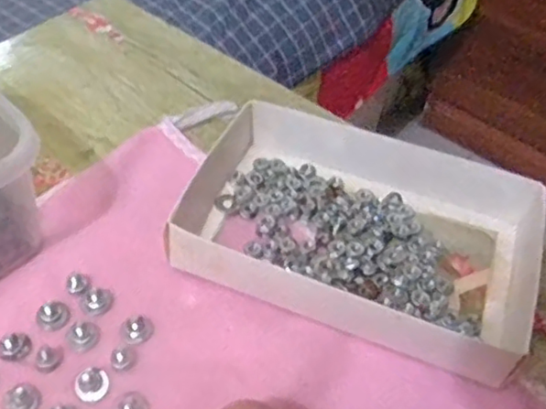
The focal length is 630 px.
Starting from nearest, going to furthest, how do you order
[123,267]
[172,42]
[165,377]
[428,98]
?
[165,377] < [123,267] < [172,42] < [428,98]

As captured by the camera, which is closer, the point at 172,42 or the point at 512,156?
the point at 172,42

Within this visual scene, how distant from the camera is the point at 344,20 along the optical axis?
101.6 cm

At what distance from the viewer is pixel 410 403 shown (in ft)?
1.11

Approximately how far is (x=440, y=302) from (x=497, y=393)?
2.37 inches

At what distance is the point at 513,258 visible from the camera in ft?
1.35

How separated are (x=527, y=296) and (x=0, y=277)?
30.4cm

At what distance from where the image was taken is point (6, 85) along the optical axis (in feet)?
1.67

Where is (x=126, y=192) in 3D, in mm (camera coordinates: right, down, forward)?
(-101, -8, 427)

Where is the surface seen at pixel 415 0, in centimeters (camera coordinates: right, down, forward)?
(27.6, -39.7, 124.2)

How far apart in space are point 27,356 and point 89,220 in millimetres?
102

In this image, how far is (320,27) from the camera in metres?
0.96

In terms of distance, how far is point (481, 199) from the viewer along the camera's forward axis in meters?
0.43

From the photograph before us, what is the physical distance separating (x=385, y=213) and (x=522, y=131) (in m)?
1.52

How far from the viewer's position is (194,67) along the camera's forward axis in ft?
1.79

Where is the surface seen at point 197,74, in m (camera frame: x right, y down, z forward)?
(-0.065, -0.112, 0.538)

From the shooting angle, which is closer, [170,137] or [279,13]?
[170,137]

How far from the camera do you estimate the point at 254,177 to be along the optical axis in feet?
1.46

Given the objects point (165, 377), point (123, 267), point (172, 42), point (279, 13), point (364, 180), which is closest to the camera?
point (165, 377)

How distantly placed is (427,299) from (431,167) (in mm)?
98

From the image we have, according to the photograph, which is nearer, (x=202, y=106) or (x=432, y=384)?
(x=432, y=384)

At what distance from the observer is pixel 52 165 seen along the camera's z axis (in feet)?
1.47

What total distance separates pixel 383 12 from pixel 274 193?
2.624 ft
